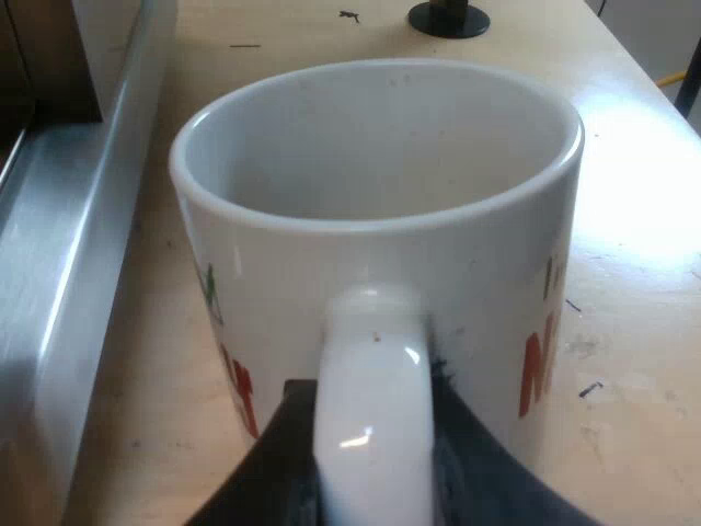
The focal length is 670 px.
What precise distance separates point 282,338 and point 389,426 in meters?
0.043

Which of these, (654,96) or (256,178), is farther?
(654,96)

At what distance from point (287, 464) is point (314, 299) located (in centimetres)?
4.1

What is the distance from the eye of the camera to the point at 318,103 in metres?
0.160

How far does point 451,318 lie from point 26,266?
0.107 meters

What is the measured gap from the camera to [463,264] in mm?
117

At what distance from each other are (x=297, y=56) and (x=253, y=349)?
27.4cm

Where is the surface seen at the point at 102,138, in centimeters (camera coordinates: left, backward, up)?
(8.0, -21.0, 4.3)

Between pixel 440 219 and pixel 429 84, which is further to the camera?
pixel 429 84

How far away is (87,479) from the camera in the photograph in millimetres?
182

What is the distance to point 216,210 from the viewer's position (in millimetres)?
123

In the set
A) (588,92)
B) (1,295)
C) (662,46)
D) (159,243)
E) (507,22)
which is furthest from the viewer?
(662,46)

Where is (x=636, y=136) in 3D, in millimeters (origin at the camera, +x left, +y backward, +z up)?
(-134, -328, 68)

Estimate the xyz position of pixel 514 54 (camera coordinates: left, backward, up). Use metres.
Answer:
(-0.088, -0.386, 0.127)

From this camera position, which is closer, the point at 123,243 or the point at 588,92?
the point at 123,243

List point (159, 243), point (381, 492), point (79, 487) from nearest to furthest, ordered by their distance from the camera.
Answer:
point (381, 492) < point (79, 487) < point (159, 243)

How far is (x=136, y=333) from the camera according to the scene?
0.220 metres

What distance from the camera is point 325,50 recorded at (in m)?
0.377

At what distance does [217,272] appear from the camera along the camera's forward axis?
0.429 ft

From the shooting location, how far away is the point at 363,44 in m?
0.386

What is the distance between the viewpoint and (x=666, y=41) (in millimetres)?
1101

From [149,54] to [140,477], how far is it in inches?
6.70

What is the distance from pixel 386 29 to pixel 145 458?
302mm
